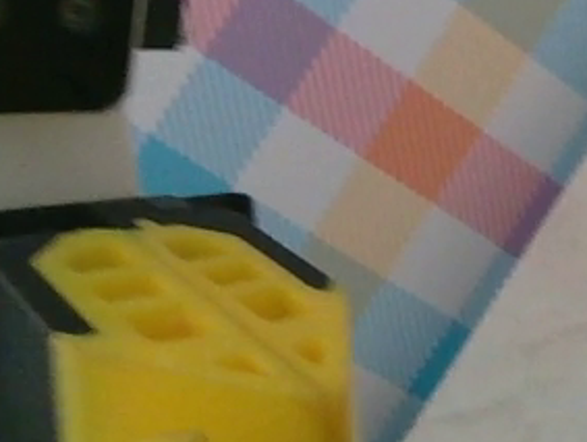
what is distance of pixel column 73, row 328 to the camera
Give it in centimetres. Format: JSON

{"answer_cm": 12.0}

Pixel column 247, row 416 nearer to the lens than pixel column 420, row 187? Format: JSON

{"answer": true}

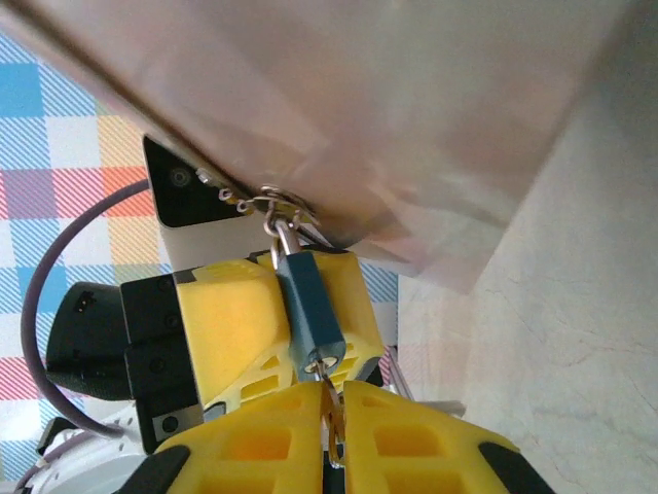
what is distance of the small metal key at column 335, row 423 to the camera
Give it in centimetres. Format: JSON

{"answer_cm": 8.9}

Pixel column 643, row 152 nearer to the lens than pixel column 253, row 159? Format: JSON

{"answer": false}

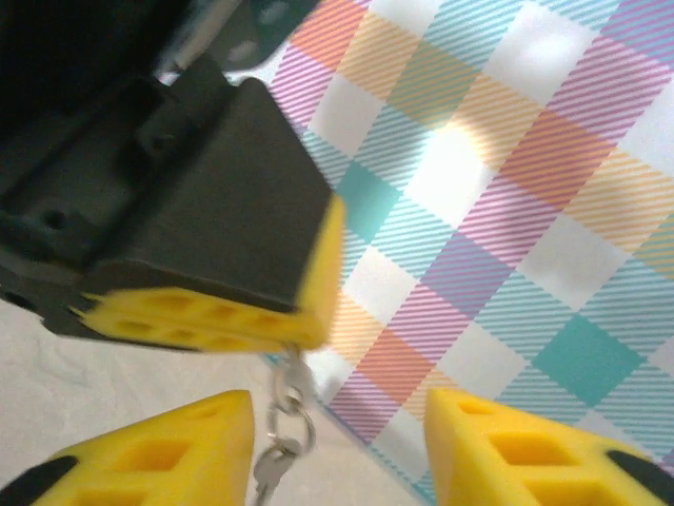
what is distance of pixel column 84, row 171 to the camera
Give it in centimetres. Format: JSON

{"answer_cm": 7.4}

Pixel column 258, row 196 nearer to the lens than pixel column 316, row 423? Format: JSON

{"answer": true}

